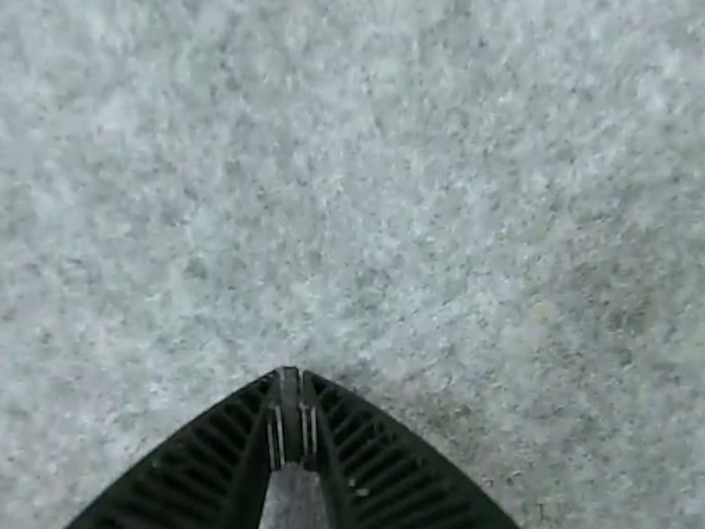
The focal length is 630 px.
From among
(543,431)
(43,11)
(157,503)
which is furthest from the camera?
(543,431)

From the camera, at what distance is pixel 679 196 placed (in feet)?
0.438

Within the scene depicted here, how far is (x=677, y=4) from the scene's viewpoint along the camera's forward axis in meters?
0.128

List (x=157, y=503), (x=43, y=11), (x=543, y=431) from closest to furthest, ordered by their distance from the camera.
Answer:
(x=157, y=503) → (x=43, y=11) → (x=543, y=431)

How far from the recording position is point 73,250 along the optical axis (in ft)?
0.395

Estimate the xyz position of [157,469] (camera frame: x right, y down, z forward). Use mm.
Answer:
(-29, 31, 94)

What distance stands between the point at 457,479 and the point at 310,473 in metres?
0.045

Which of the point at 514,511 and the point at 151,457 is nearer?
the point at 151,457

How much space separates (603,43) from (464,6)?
2.9 centimetres

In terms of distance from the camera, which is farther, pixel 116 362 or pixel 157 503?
pixel 116 362

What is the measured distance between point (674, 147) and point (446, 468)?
0.271 ft

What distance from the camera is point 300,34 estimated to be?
12.1 centimetres

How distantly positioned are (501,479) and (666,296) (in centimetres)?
5.2

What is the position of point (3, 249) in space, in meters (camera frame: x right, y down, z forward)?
(-0.066, -0.003, 0.119)

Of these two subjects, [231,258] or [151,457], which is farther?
[231,258]

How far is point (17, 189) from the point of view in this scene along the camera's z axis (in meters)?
0.118

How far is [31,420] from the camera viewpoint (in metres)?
0.123

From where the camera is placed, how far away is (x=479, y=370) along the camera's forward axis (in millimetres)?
134

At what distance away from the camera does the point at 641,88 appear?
0.130 meters

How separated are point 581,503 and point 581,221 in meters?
0.062

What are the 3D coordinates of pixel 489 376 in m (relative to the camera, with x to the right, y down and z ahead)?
(0.029, 0.024, 0.134)

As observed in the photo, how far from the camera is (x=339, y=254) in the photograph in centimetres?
12.7
